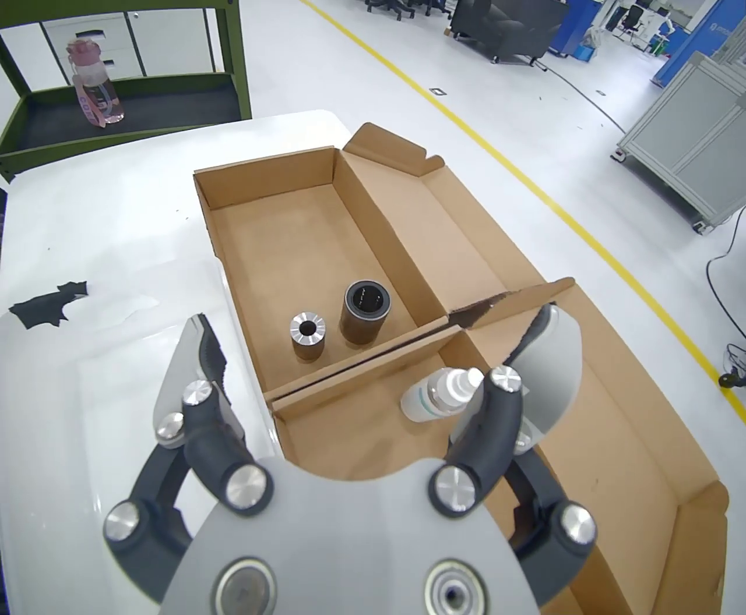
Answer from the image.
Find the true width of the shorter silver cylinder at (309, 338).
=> The shorter silver cylinder at (309, 338) is roughly 3.5 cm across.
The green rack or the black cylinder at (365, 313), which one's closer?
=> Comparing how far the black cylinder at (365, 313) and the green rack are from the camera, the nearer is the black cylinder.
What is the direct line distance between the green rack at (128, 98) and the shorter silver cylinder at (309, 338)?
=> The distance of the green rack from the shorter silver cylinder at (309, 338) is about 110.8 cm.
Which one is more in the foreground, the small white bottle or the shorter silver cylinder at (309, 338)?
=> In the comparison between the small white bottle and the shorter silver cylinder at (309, 338), the closer to the camera is the small white bottle.
